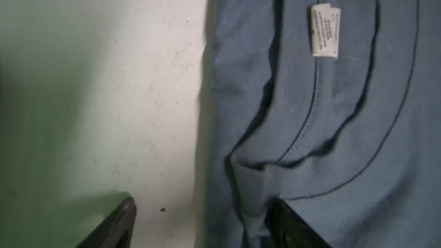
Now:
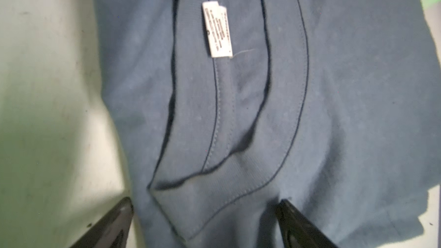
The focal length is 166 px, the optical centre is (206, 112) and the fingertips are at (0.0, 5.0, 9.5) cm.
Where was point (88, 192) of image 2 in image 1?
[166, 180]
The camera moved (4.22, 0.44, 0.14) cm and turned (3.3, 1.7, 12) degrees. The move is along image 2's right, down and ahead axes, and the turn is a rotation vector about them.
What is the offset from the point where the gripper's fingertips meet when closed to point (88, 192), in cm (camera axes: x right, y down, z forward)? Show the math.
Same point in image 1: (166, 180)
Lens distortion: small
Without the rotation = (166, 180) rotated by (-3.3, -1.7, -12) degrees = (176, 200)
Shift in x = 176 - 88 = 88 px
Pixels from centre = 176 - 206 = -30 px
Depth = (focal length * move right - pixels from centre * move ahead) / shift = (166 * 4.22 - (-30) * 0.14) / 88 = (700.52 - (-4.2)) / 88 = 704.72 / 88 = 8.0 cm
Right of the camera ≈ -5.8 cm
Down from the camera ≈ 3.6 cm
Offset = (right, down, depth) - fingertips = (-5.8, 3.6, 8.0) - (0.0, 5.0, 9.5) = (-5.8, -1.4, -1.5) cm
Between the fingers? no
